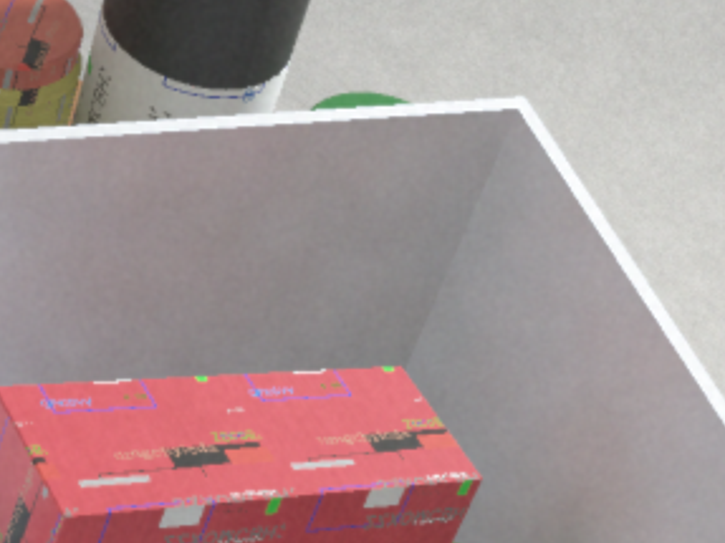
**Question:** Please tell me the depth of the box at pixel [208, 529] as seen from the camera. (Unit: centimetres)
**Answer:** 72.4

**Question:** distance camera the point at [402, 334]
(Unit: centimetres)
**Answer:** 97.7

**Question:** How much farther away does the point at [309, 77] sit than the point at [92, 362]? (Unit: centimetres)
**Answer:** 146.7

